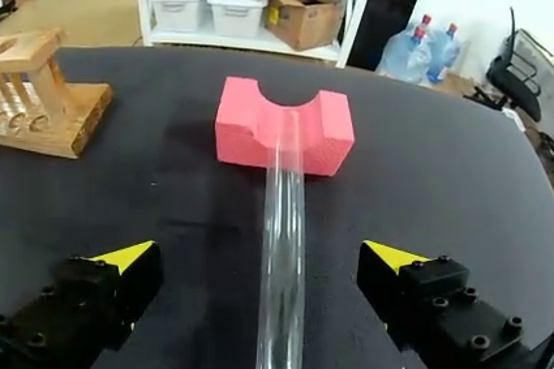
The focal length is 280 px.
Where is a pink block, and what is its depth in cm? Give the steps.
Position in the image: (248, 121)
Endpoints: (216, 117), (354, 139)
Size in pixels = √((354 - 216)² + (139 - 117)²) = 140 px
Actual size ≈ 8.1 cm
Depth = focal length × actual size / size in pixels = 280 × 8.1 / 140 = 16.2 cm
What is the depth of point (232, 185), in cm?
17.0
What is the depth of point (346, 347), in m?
0.114
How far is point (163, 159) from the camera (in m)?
0.175
